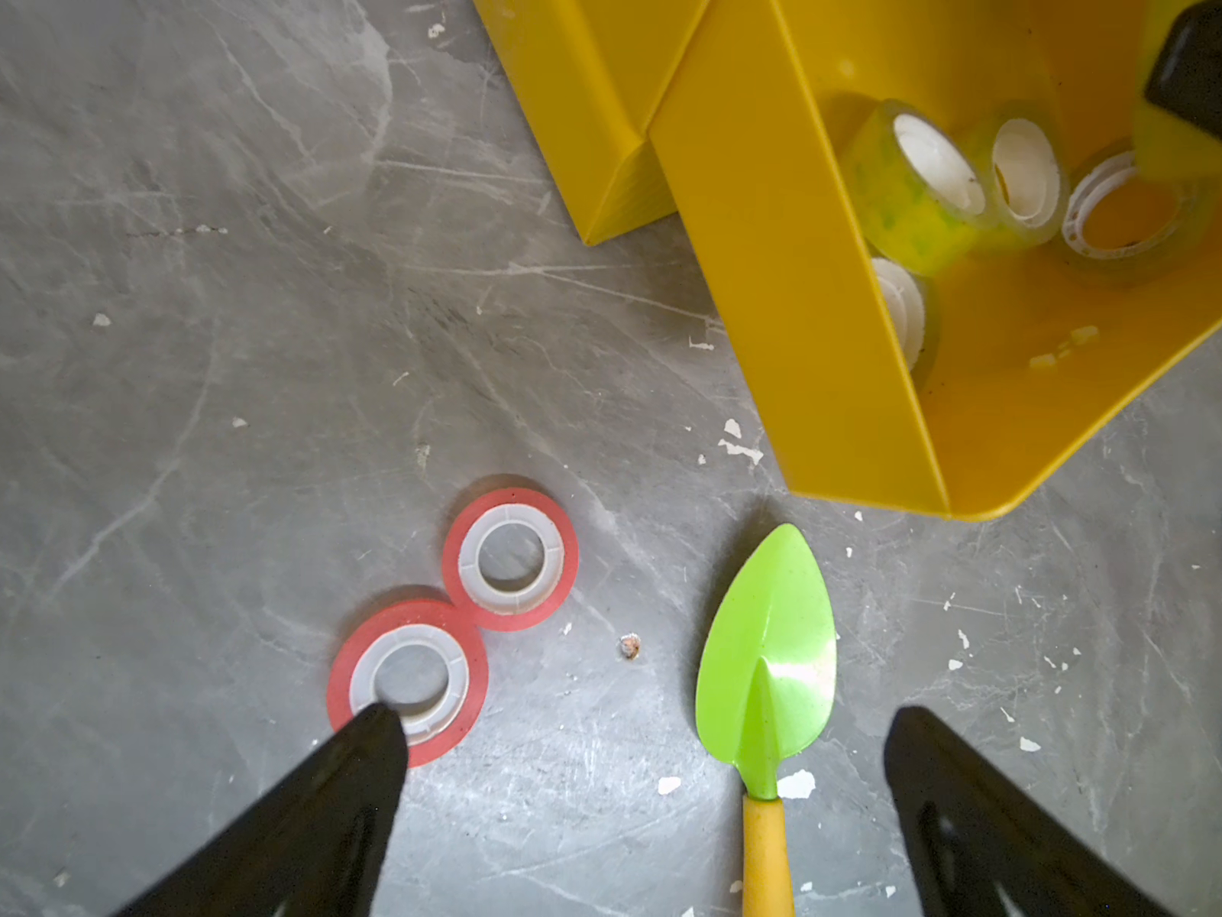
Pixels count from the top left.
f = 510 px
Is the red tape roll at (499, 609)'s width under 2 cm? nope
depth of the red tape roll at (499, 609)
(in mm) 200 mm
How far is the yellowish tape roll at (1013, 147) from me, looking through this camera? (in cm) 18 cm
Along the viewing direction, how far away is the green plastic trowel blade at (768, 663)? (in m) 0.24 m
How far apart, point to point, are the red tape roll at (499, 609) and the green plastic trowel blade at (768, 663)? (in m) 0.13 m
